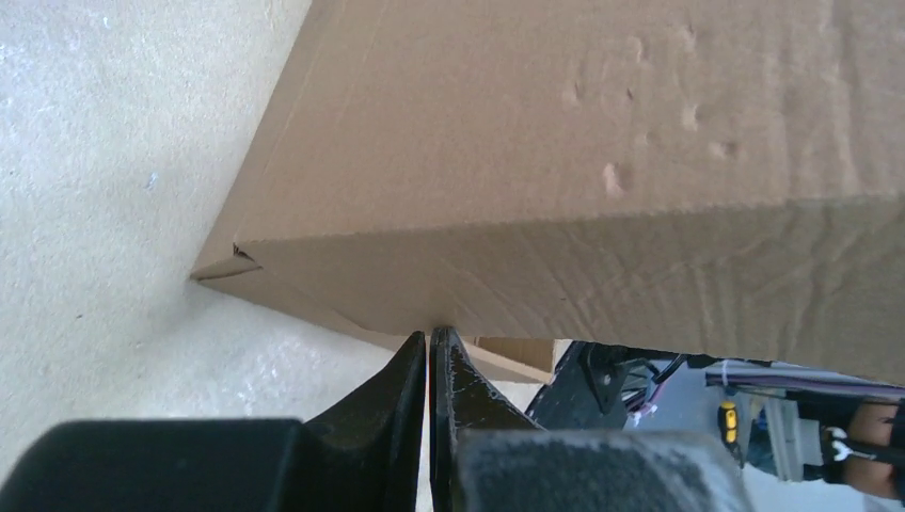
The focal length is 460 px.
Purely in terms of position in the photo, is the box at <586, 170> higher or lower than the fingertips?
higher
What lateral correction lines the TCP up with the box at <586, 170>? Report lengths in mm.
right 32
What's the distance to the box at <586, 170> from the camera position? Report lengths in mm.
85
